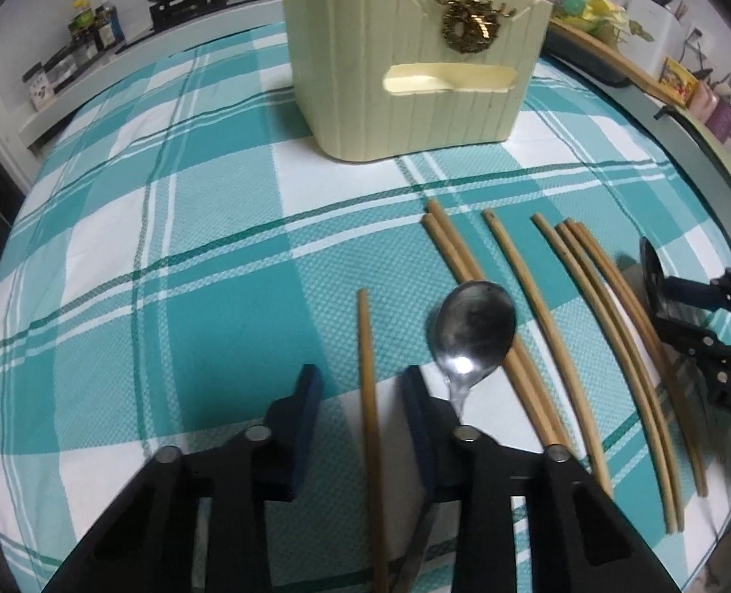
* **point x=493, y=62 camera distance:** 5 inches
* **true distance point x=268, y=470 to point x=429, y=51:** 8 inches
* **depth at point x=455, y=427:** 3 inches
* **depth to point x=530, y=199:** 7 inches
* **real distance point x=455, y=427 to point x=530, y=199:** 6 inches
